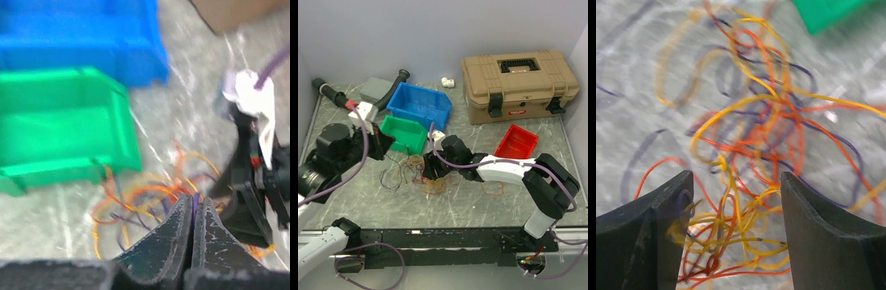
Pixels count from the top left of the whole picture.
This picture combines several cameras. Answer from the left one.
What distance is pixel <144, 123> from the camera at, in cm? 49.8 cm
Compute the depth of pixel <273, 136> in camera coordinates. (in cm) 31.8 cm
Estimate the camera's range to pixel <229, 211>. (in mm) 323 mm
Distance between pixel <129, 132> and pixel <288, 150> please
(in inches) 8.2 in
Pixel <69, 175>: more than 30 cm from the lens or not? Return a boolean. True
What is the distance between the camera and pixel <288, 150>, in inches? 11.9 in
